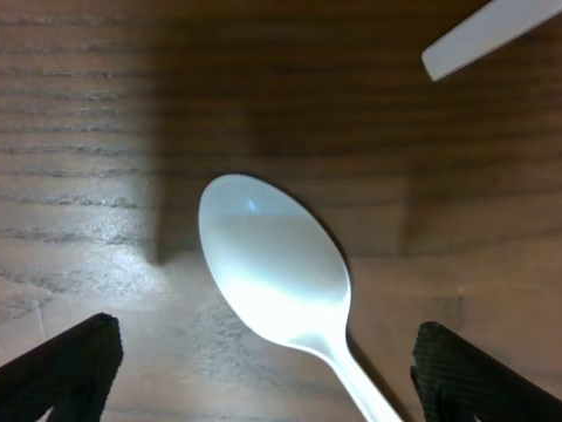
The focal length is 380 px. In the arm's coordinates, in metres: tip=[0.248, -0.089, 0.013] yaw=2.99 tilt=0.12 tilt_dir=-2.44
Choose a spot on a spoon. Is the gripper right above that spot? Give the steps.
Spoon: at (276, 267)
Where the gripper would land: (257, 293)
Error right in the image ~ 0.006 m
Error up in the image ~ 0.009 m
Image right, in the arm's axes = (cos(yaw), sin(yaw)) = (cos(2.99), sin(2.99)) = (-0.989, 0.151)
Image up, in the arm's axes = (-sin(yaw), cos(yaw)) = (-0.151, -0.989)
Move = error right * image right + error up * image up = 0.006 * (-0.989, 0.151) + 0.009 * (-0.151, -0.989) = (-0.007, -0.008) m
New position = tip + move = (0.248, -0.089) + (-0.007, -0.008) = (0.241, -0.097) m
Distance to move = sqrt((-0.007)**2 + (-0.008)**2) = 0.011 m
Lined up (within 0.02 m)? 0.011 < 0.02, so yes
